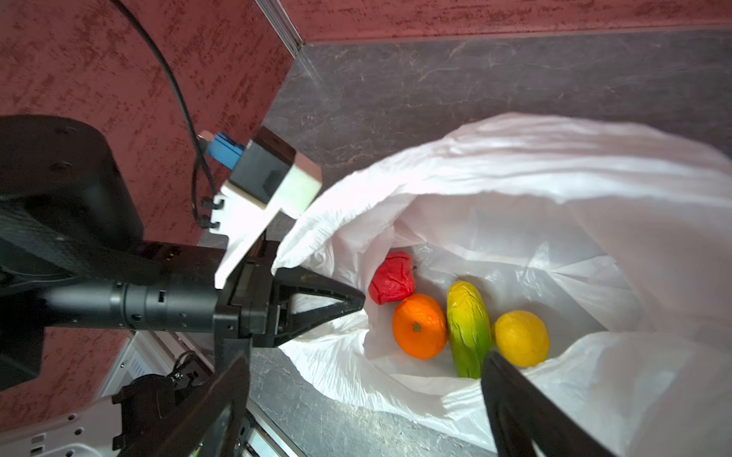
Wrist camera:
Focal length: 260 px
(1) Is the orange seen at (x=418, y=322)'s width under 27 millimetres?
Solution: No
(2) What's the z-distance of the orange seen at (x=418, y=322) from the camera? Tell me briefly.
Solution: Close to 310 millimetres.
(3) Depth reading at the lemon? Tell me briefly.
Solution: 272 millimetres from the camera.
